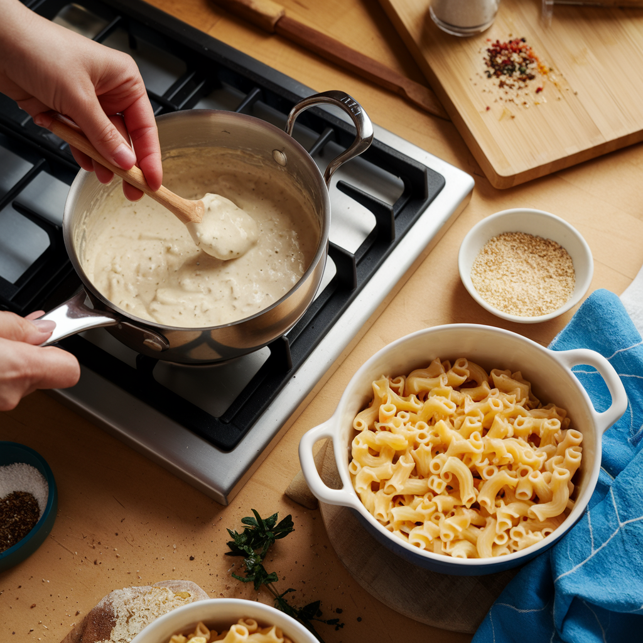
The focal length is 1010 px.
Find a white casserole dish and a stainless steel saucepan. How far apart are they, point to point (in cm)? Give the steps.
White casserole dish: pixel (489, 357), depth ≈ 79.1 cm
Stainless steel saucepan: pixel (244, 328), depth ≈ 72.9 cm
Difference in the image plane ≈ 18.8 cm
Depth difference = 79.1 - 72.9 = 6.2 cm
Straight-line distance = √(difference in the image plane² + depth difference²) = √(18.8² + 6.2²) = 19.8 cm
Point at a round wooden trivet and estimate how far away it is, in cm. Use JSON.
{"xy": [404, 575], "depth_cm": 77.3}
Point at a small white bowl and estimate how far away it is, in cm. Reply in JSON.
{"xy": [536, 230], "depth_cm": 88.6}
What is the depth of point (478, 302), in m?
0.853
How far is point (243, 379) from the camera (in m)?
0.837
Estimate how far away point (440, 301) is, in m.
0.887
